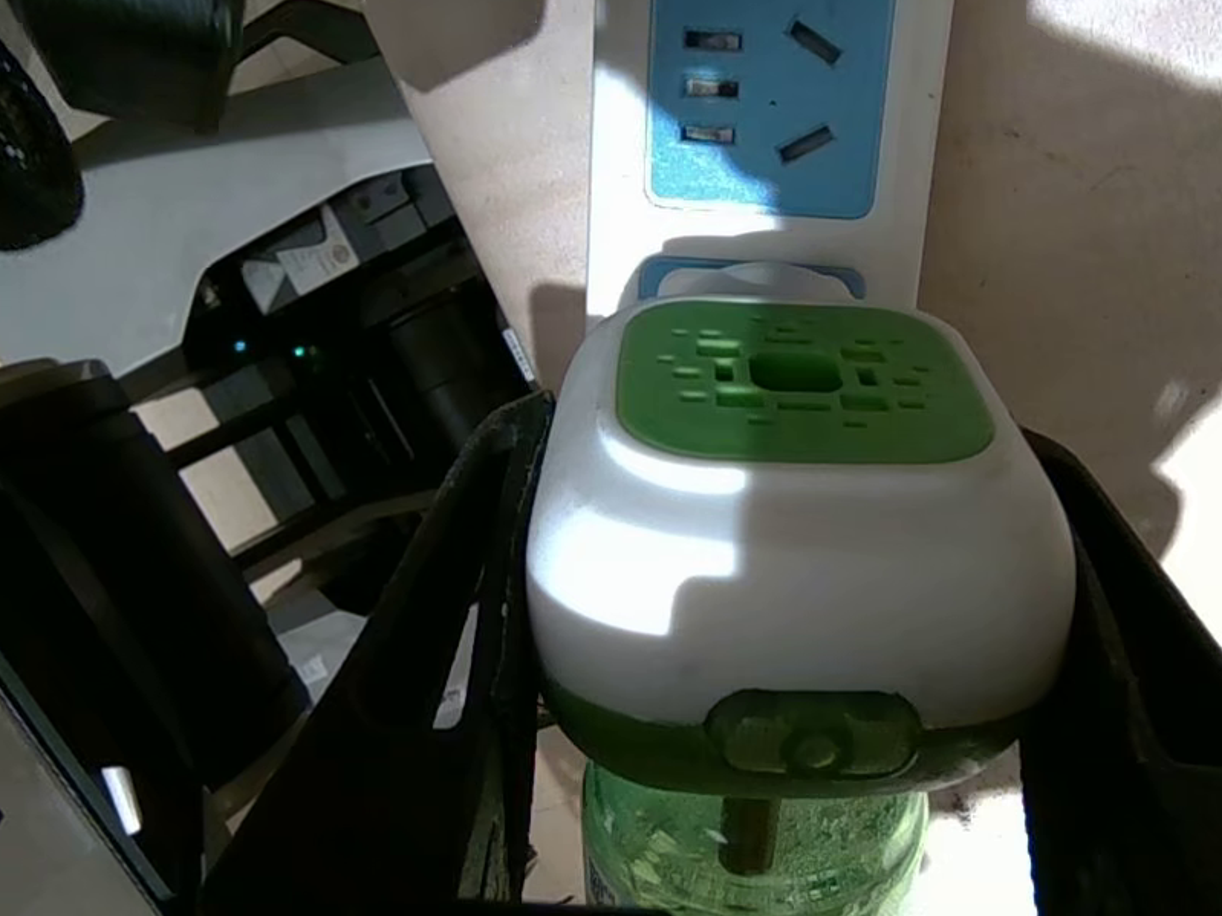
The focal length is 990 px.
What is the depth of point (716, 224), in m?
0.16
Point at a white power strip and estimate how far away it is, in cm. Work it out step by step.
Position in the image: (666, 228)
Endpoints: (592, 117), (936, 126)
Apparent span = √((936 - 592)² + (126 - 117)²) = 344 px
Physical span ≈ 5.4 cm
Depth = focal length × physical span / apparent span = 990 × 5.4 / 344 = 15.5 cm
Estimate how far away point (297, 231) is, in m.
0.73
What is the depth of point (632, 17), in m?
0.15
